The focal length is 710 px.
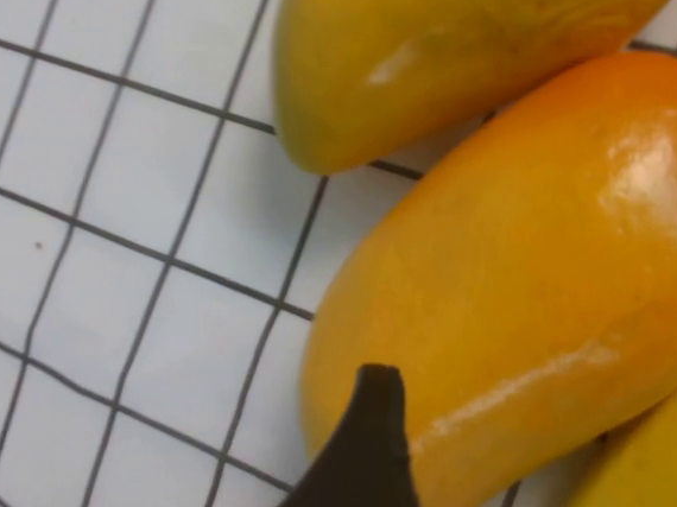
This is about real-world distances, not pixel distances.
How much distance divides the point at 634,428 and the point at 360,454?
0.094m

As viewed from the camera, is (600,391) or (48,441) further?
(48,441)

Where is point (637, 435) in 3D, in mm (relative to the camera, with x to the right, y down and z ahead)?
(64, 39, 154)

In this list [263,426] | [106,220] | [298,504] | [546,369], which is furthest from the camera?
[106,220]

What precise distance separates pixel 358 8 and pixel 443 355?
7.3 cm

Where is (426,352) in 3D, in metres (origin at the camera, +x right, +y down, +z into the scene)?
(0.018, 0.020, 0.146)

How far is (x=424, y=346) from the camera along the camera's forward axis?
5.77 inches

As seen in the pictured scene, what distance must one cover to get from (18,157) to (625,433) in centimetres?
21.4

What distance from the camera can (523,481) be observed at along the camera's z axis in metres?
0.185

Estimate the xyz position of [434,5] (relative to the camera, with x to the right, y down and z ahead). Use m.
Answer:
(0.019, -0.049, 0.144)

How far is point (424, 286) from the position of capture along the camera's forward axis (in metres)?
0.149

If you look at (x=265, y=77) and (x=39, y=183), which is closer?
(x=265, y=77)

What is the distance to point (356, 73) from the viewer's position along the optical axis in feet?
0.504

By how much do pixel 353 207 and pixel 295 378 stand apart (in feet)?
0.175

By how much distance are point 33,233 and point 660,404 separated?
206mm

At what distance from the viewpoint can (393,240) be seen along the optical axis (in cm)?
15.7

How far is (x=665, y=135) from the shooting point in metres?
0.138

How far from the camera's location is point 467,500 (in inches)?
5.99

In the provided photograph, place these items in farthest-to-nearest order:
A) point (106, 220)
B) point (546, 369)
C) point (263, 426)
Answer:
point (106, 220) > point (263, 426) > point (546, 369)

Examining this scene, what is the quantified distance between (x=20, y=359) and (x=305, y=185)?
0.122 meters

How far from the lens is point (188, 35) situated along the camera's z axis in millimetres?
234

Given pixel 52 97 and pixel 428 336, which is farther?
pixel 52 97

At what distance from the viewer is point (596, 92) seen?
14.5cm
